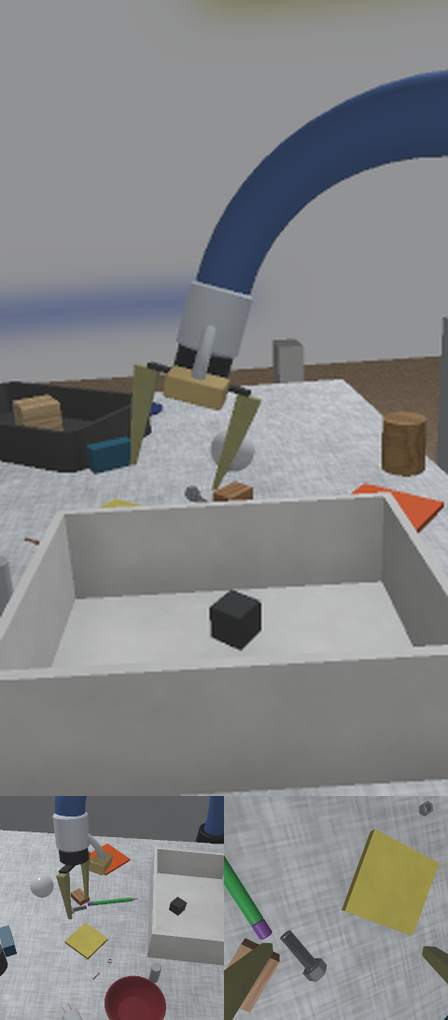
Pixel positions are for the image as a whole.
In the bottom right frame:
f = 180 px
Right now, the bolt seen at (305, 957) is 38 millimeters from the gripper tips.
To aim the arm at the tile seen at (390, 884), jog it 39 millimeters to the right and 33 millimeters up.
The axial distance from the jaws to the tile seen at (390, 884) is 51 millimeters.
